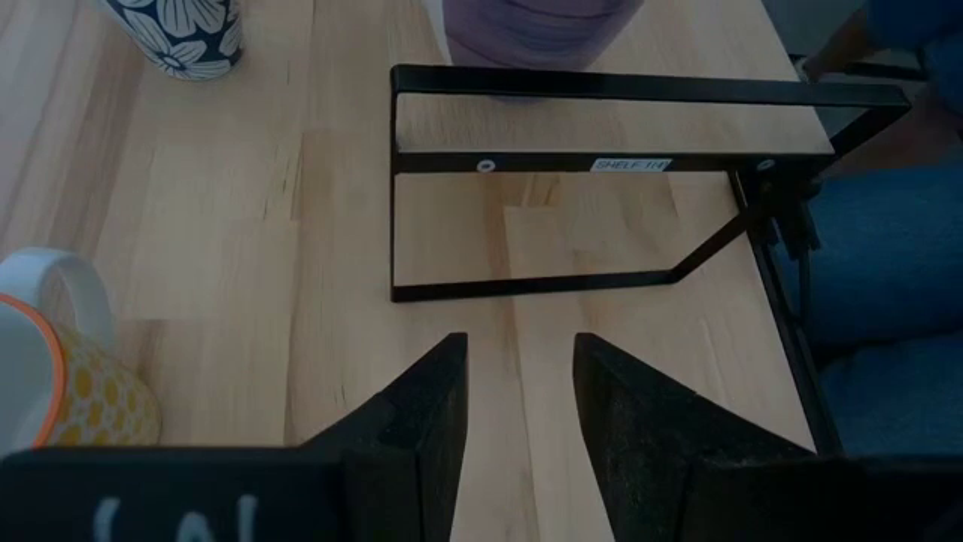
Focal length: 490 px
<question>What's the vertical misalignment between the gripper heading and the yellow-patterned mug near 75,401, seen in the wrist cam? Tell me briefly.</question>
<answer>45 mm down in the tool frame.</answer>
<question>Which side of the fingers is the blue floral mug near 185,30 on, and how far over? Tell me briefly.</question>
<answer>About 198 mm left.</answer>
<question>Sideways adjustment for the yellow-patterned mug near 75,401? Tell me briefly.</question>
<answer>It comes to 157 mm left.</answer>
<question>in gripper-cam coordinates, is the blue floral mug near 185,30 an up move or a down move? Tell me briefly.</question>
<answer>Nudge it up.</answer>
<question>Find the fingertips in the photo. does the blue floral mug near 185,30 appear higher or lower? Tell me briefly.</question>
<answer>In the photo, the blue floral mug near 185,30 appears higher than the fingertips.</answer>
